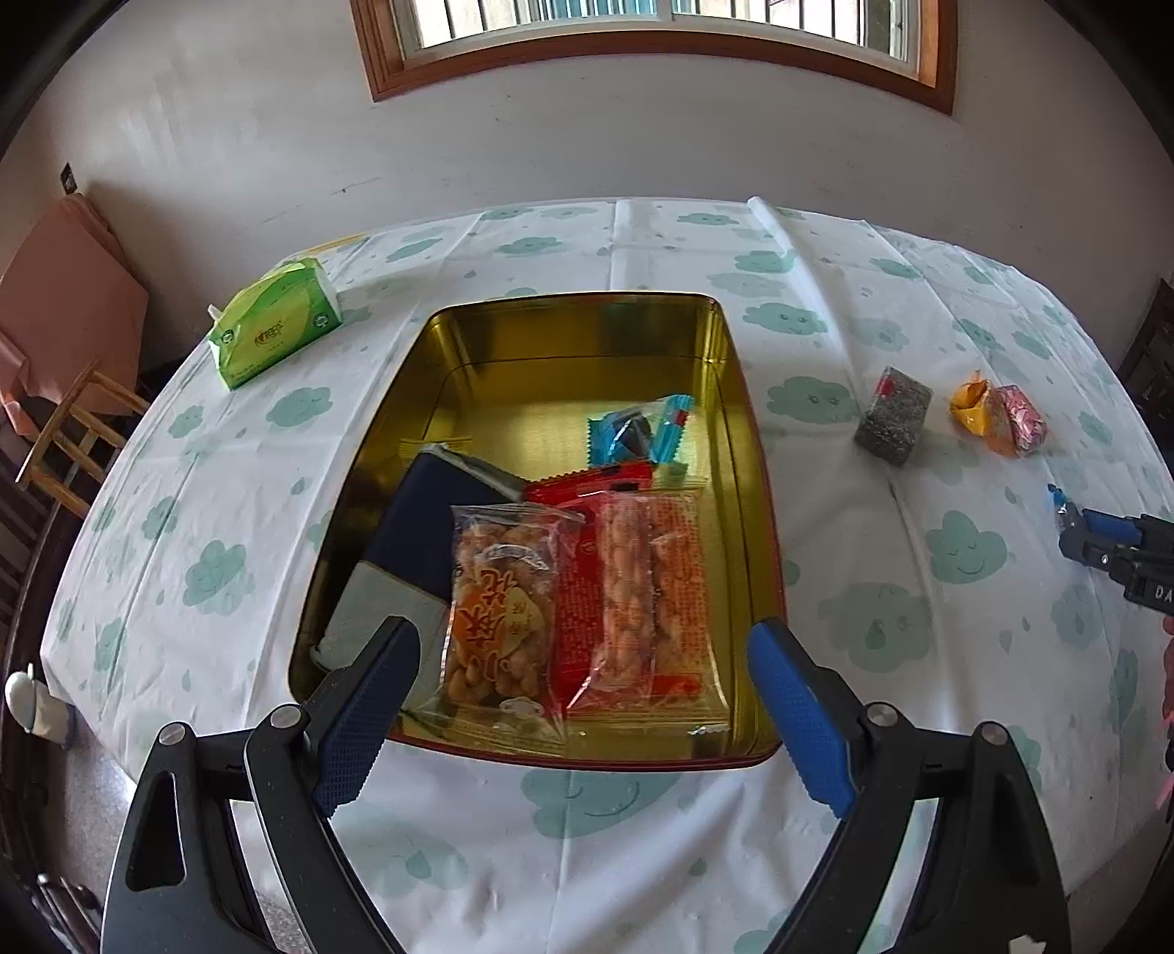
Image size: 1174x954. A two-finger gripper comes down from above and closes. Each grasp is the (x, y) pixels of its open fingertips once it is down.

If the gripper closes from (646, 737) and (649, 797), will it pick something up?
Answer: Yes

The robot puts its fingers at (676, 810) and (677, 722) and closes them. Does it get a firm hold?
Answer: Yes

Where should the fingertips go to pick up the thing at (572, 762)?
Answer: [[576, 799], [580, 729]]

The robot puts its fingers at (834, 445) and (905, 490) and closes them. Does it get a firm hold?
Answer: No

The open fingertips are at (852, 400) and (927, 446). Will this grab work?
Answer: Yes

